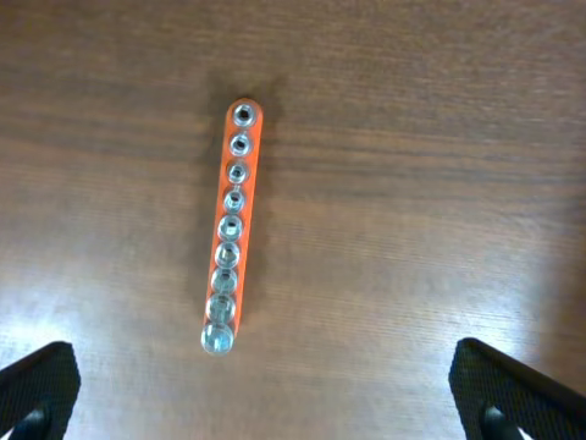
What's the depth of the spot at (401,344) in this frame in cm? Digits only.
21.7
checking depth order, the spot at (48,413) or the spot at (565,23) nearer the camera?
spot at (48,413)
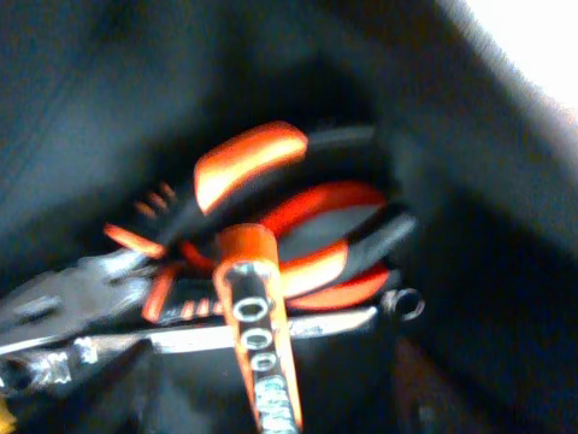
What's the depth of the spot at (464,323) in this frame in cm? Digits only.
17.4
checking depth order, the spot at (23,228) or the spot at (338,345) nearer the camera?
spot at (23,228)
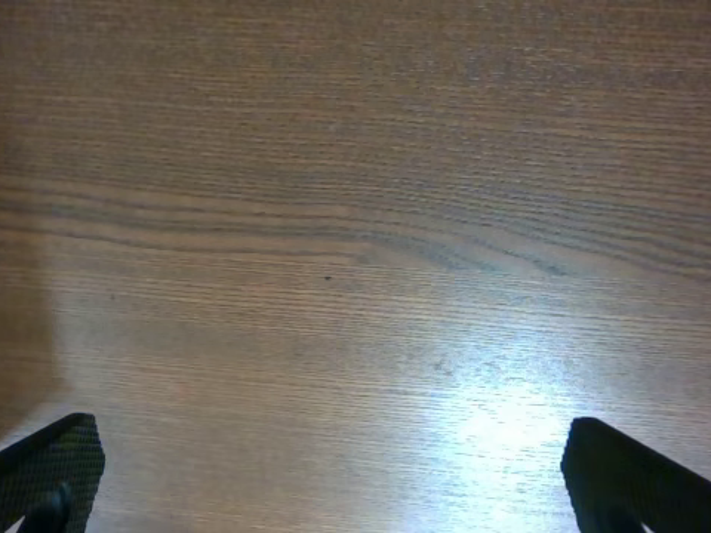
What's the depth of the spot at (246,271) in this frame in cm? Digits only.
24.0
